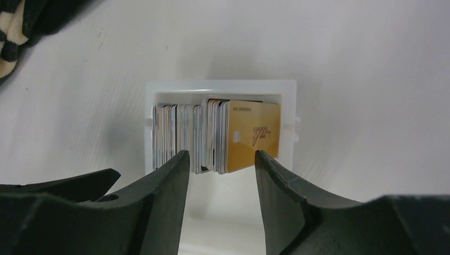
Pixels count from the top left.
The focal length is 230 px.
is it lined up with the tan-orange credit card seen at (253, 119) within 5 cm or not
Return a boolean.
true
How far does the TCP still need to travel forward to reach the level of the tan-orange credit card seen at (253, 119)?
3.4 cm
